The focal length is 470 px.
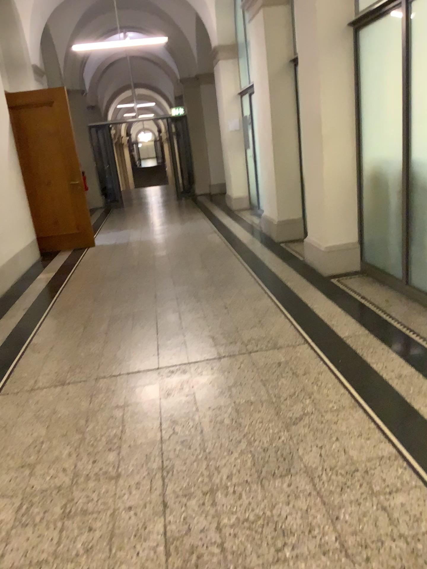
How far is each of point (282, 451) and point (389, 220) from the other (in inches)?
95.0

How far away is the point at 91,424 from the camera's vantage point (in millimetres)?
2523

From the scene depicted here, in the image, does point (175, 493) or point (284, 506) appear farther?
point (175, 493)

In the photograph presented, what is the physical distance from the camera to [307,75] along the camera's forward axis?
4180mm

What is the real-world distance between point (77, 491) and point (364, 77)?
12.9 ft

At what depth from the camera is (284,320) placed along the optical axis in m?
3.64

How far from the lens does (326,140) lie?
4.28 m

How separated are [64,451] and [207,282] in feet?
8.82

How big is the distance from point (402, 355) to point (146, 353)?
169cm

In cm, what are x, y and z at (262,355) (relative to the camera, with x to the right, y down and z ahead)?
(32, 48, 310)

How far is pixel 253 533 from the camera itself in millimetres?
1706

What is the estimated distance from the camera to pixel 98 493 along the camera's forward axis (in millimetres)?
1999

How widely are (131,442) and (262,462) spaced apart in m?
0.67

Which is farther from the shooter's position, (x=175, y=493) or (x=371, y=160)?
(x=371, y=160)

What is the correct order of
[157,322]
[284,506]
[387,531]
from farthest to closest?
[157,322] → [284,506] → [387,531]

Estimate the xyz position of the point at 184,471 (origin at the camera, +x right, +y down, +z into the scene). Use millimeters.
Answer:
(-131, 828, 2076)

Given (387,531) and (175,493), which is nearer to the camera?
(387,531)

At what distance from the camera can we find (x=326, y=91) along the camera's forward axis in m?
4.17

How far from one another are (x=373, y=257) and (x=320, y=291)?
585mm

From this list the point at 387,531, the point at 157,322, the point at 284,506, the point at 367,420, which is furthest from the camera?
the point at 157,322

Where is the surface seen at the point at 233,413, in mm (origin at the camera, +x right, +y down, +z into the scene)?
(100, 685, 2477)

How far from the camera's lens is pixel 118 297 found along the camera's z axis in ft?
15.2

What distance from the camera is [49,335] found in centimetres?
388
